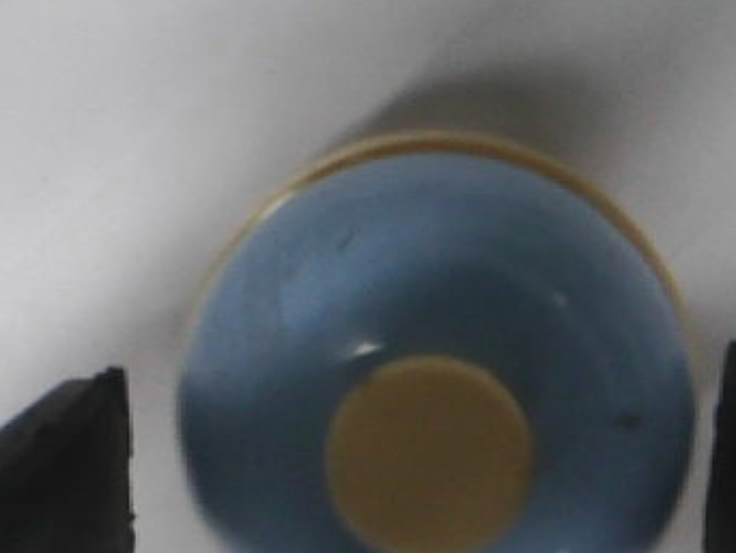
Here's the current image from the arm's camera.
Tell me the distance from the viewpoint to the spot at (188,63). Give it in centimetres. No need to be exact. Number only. 16
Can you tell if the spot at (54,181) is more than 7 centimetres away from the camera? Yes.
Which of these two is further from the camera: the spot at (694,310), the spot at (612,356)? spot at (694,310)
